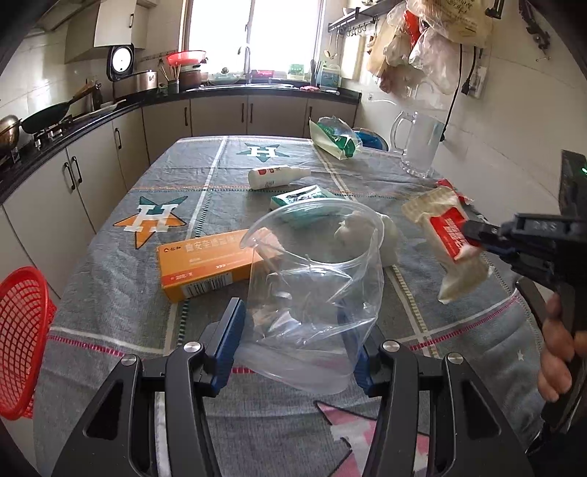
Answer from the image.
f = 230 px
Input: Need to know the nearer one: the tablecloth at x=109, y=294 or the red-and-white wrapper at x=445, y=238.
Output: the tablecloth
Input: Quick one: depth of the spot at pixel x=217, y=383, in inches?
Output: 2.5 inches
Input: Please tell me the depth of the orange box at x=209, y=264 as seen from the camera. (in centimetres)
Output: 17.1 centimetres
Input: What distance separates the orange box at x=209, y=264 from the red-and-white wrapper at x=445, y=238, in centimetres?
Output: 21.7 centimetres
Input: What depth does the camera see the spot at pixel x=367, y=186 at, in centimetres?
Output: 37.1 centimetres
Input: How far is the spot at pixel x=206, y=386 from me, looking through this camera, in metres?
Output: 0.060 metres
